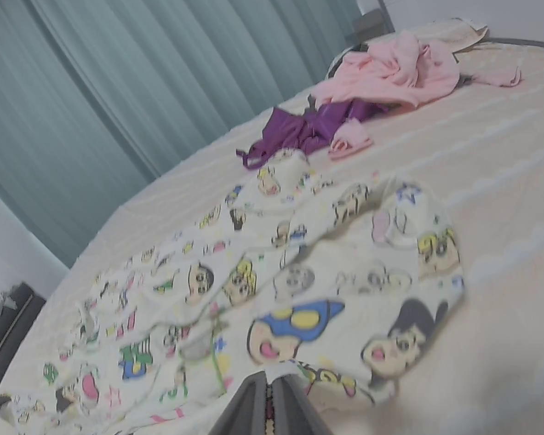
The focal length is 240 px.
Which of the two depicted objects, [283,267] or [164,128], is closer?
[283,267]

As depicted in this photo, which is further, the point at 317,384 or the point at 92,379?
the point at 92,379

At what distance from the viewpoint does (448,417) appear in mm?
75

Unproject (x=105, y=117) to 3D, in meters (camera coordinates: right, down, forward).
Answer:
(-1.121, -0.721, 1.376)

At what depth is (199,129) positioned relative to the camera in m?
1.502

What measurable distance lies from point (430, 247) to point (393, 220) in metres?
0.043

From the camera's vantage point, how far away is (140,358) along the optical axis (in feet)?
0.656

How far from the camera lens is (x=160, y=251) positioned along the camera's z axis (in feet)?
1.287

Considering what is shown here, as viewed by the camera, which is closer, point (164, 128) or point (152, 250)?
point (152, 250)

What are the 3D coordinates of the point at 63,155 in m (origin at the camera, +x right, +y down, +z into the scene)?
(-1.566, -0.522, 1.426)

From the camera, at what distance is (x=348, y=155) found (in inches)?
13.70

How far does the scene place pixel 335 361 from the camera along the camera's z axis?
0.108 m

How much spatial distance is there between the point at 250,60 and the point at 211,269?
147.8 cm

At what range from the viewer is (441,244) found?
0.479 ft

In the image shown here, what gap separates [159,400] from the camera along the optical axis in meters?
0.138

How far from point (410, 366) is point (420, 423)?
3.1cm

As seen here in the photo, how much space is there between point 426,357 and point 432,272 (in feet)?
0.179

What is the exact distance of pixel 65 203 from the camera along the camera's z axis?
1607 millimetres

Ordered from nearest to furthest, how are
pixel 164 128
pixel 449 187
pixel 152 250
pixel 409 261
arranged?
pixel 409 261 < pixel 449 187 < pixel 152 250 < pixel 164 128

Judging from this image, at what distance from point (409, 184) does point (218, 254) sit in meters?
0.216

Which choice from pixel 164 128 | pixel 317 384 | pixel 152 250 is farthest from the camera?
pixel 164 128

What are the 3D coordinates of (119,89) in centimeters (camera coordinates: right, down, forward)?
(-97.9, -86.9, 131.1)

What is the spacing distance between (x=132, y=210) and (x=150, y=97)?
85.5cm
